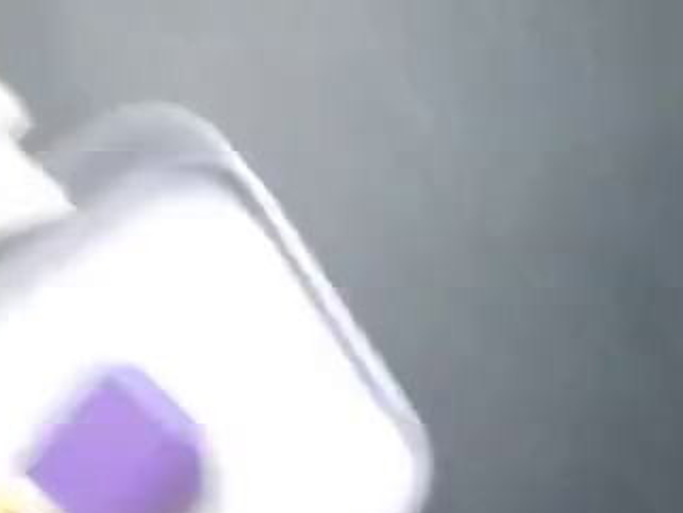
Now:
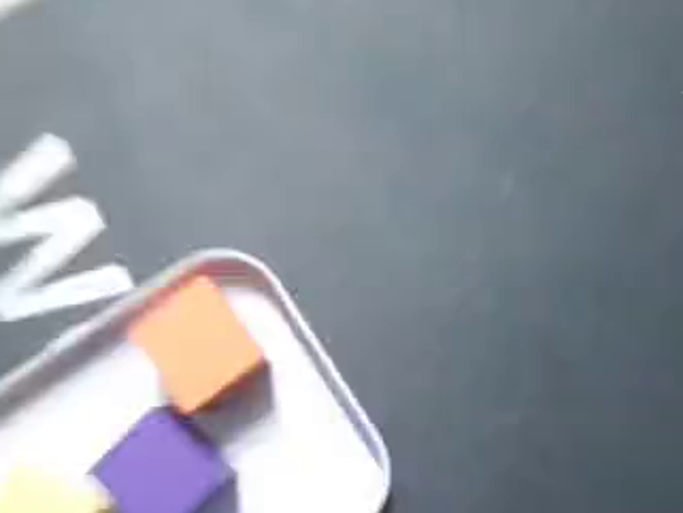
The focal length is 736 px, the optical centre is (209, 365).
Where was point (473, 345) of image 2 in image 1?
[546, 279]
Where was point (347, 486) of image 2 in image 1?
[374, 472]
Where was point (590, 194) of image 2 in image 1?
out of view
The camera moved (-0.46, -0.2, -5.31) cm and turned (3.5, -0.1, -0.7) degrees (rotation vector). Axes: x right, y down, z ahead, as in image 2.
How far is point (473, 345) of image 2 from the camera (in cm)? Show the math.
In image 1: (546, 279)
Lens distortion: small
With the camera's turn undone = (546, 279) rotated by (-3.5, 0.1, 0.7) degrees = (547, 328)
Parallax in x = 547 - 473 = 74 px
Pixels from centre = 547 - 209 = 338 px
Depth = (focal length * move right - pixels from centre * move ahead) / parallax = (736 * (-0.46) - 338 * (-5.31)) / 74 = (-338.56 - (-1794.78)) / 74 = 1456.22 / 74 = 19.7 cm
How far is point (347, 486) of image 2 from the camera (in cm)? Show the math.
In image 1: (374, 472)
Lens distortion: small
With the camera's turn undone = (374, 472) rotated by (-3.5, 0.1, 0.7) degrees = (376, 520)
Parallax in y = 520 - 486 = 34 px
Pixels from centre = 520 - 365 = 155 px
Depth = (focal length * move down - pixels from centre * move ahead) / parallax = (736 * (-0.2) - 155 * (-5.31)) / 34 = (-147.2 - (-823.05)) / 34 = 675.85 / 34 = 19.9 cm
